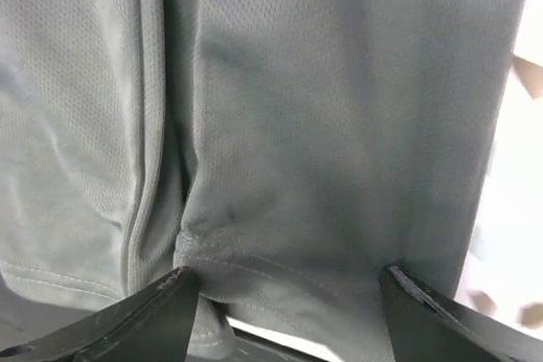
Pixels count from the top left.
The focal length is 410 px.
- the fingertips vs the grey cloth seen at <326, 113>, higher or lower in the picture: Lower.
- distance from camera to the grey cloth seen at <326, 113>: 0.12 metres.
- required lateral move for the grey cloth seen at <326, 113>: Right.
